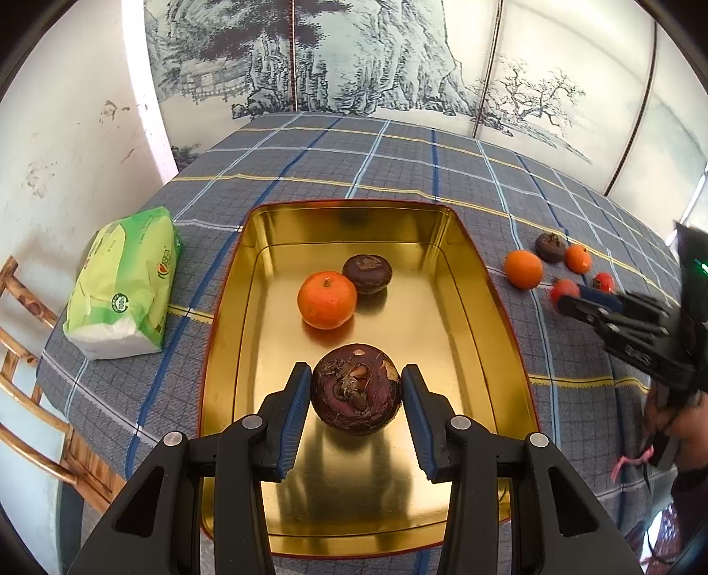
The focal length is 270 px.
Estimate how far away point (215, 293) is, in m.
0.214
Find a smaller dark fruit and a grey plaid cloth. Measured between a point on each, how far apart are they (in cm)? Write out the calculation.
Smaller dark fruit: at (370, 274), depth ≈ 20.2 cm
Grey plaid cloth: at (340, 150), depth ≈ 39.0 cm
Gap in the image plane ≈ 22.4 cm
Depth gap = 39.0 - 20.2 = 18.8 cm
Straight-line distance = √(gap in the image plane² + depth gap²) = √(22.4² + 18.8²) = 29.2 cm
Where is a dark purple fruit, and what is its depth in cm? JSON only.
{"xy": [355, 388], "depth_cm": 10.5}
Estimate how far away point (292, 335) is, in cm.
19.4
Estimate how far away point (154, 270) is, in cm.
17.7
